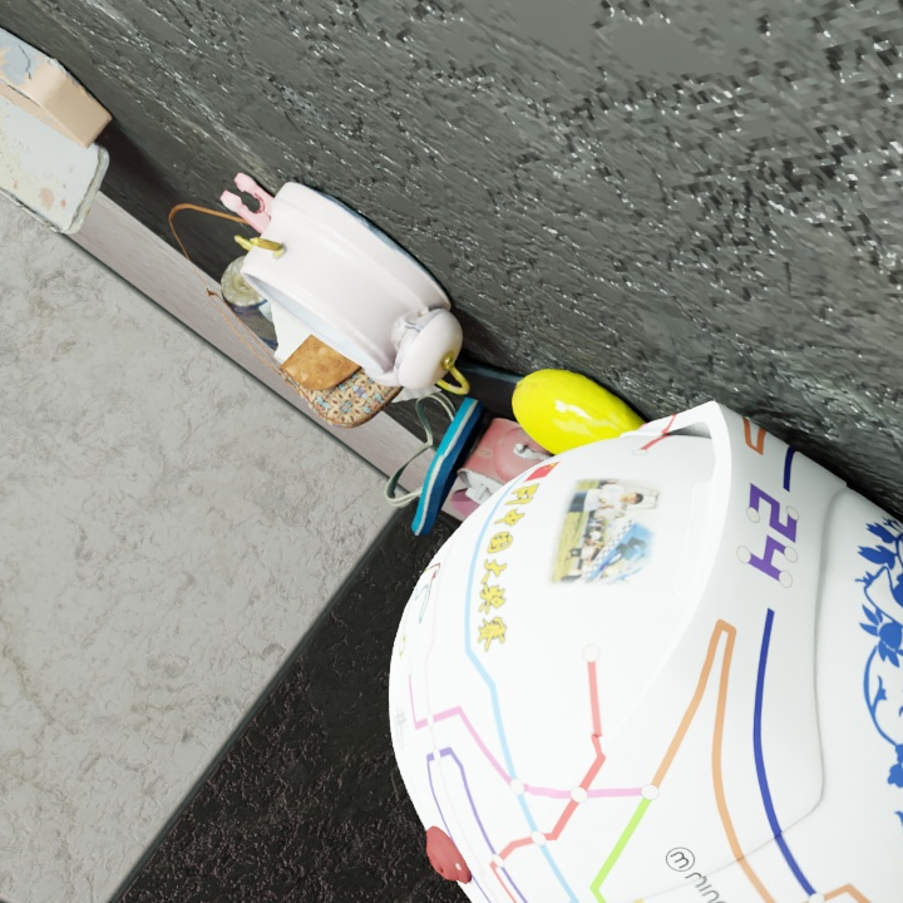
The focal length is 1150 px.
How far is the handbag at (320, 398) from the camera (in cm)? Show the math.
Edges: (179, 203), (372, 419)
True size ≈ 19.1 cm
Apparent size = sqrt((372 - 179)^2 + (419 - 203)^2) = 290 px
Depth = focal length * true size / apparent size = 1150 * 19.1 / 290 = 75.7 cm
